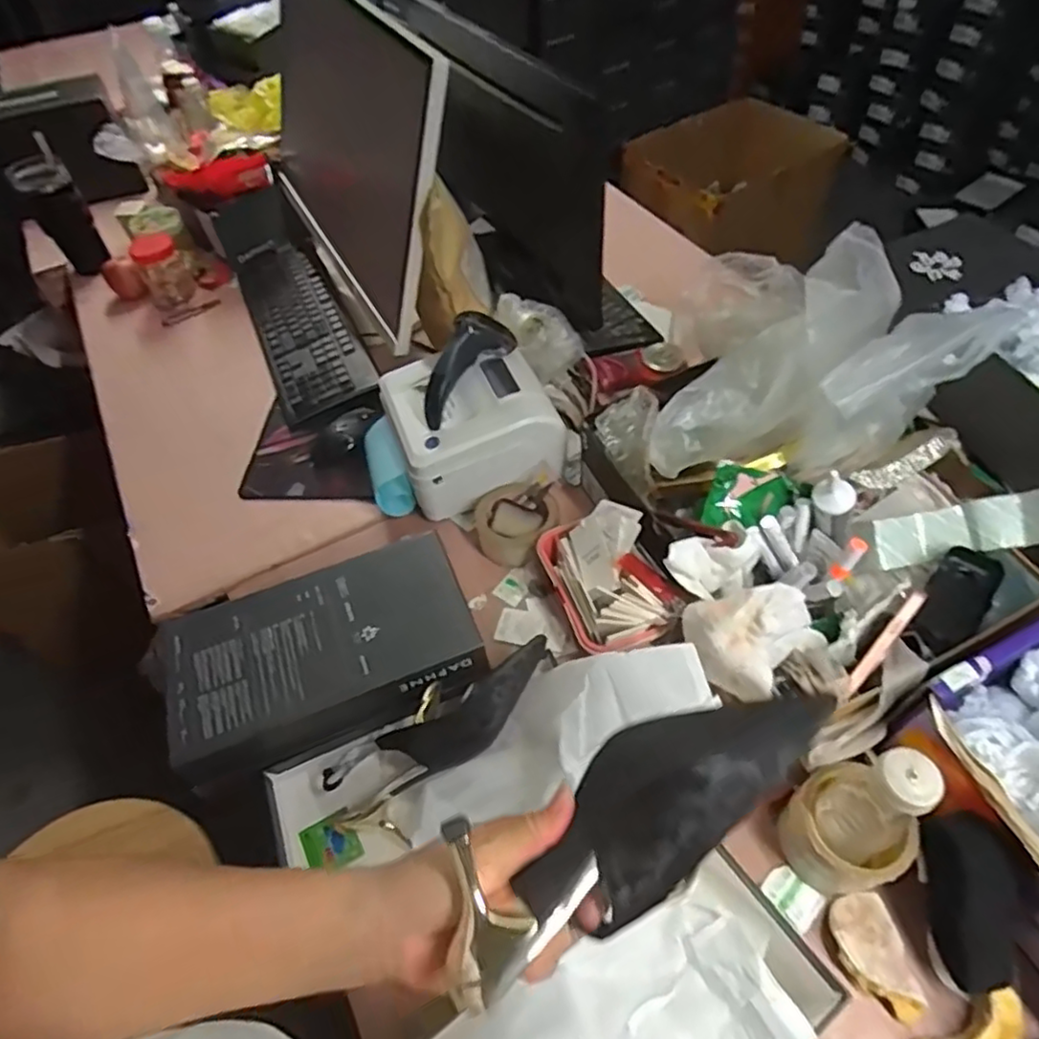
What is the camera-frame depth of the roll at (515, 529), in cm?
80.5
